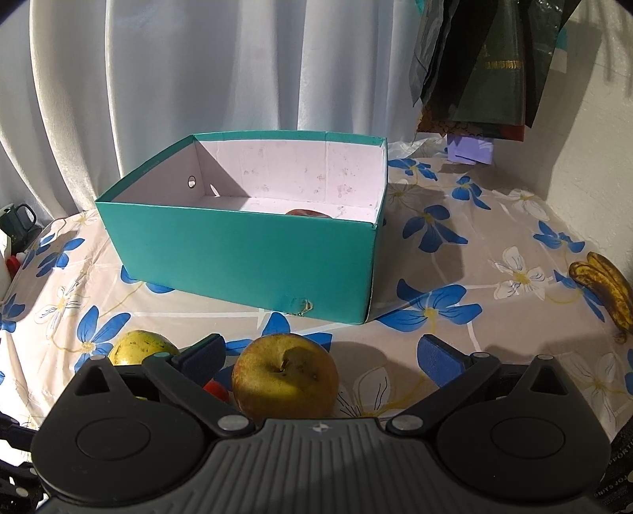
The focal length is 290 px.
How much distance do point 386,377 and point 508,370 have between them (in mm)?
159

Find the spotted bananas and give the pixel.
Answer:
(605, 289)

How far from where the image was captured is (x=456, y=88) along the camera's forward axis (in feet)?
1.06

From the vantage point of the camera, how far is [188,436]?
0.05 m

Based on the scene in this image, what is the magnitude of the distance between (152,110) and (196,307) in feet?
1.18

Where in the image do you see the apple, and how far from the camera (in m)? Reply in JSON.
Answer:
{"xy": [285, 380], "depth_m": 0.165}

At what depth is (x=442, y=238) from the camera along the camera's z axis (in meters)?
0.36

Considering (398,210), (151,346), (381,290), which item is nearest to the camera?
(151,346)

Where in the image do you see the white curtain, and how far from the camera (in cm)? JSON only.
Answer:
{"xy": [198, 79], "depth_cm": 39.4}

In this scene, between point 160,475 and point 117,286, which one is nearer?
point 160,475

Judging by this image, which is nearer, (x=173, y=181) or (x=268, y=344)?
(x=268, y=344)

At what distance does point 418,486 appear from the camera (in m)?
0.04

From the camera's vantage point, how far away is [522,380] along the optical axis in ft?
0.21

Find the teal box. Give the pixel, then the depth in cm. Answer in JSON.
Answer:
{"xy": [245, 253], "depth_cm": 23.0}

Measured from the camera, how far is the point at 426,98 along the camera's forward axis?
0.33 meters

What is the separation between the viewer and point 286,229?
206mm

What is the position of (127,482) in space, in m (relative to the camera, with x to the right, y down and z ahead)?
(-0.033, 0.037, 0.032)

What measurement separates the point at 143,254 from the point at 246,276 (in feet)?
0.40

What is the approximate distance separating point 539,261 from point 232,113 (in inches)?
21.59

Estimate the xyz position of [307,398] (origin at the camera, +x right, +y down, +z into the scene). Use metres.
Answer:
(-0.008, 0.077, 0.160)

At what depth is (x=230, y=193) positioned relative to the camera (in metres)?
0.44
